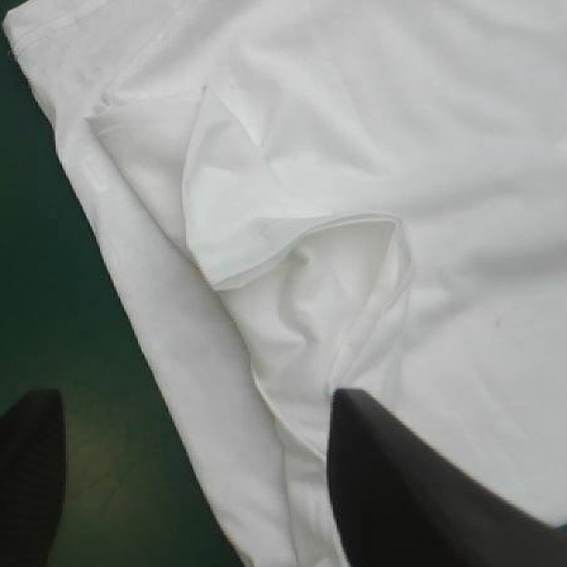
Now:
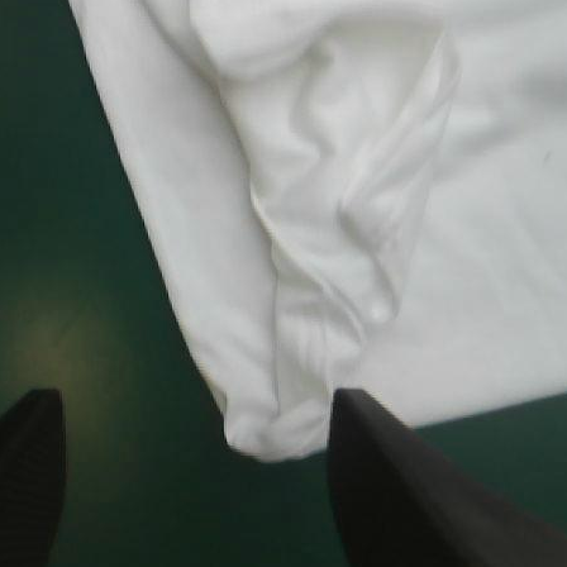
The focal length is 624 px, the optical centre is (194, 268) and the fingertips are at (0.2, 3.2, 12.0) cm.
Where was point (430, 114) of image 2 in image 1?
[393, 302]
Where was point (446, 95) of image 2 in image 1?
[404, 284]
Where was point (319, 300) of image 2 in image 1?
[320, 469]
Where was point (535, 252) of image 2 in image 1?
[499, 408]
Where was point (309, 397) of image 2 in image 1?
[323, 557]
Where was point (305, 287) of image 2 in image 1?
[307, 458]
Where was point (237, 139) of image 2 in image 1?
[235, 327]
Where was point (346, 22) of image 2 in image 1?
[316, 231]
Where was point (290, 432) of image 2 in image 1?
out of view
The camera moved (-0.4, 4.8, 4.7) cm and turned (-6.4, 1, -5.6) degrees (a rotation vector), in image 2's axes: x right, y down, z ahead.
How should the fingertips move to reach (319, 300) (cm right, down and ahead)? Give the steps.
In image 1: (320, 469)
Lens distortion: small
Without the rotation = (320, 469) rotated by (6.4, -1, 5.6) degrees = (289, 404)
Disparity in y = 404 − 300 = 104 px
Pixels from centre = 404 − 268 = 136 px
Depth = (focal length × move down − pixels from centre × move ahead) / disparity = (624 × 4.8 − 136 × 4.7) / 104 = (2995.2 − 639.2) / 104 = 2356 / 104 = 22.7 cm
Right of the camera = (x − centre x) × depth / focal length = (319 − 194) × 22.7 / 624 = 4.5 cm
Down from the camera = (y − centre y) × depth / focal length = (300 − 268) × 22.7 / 624 = 1.2 cm
Offset = (right, down, depth) − fingertips = (4.5, 1.2, 22.7) − (0.2, 3.2, 12.0) = (4.3, -2.0, 10.7) cm
Between the fingers? no
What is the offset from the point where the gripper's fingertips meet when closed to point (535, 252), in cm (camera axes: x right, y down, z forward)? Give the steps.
In image 1: (499, 408)
Lens distortion: small
Without the rotation = (499, 408) rotated by (6.4, -1, 5.6) degrees = (468, 363)
Disparity in y = 363 − 252 = 111 px
Pixels from centre = 363 − 268 = 95 px
Depth = (focal length × move down − pixels from centre × move ahead) / disparity = (624 × 4.8 − 95 × 4.7) / 111 = (2995.2 − 446.5) / 111 = 2548.7 / 111 = 23.0 cm
Right of the camera ≈ 12.4 cm
Down from the camera ≈ -0.6 cm
Offset = (right, down, depth) − fingertips = (12.4, -0.6, 23.0) − (0.2, 3.2, 12.0) = (12.2, -3.8, 11.0) cm
Between the fingers? no
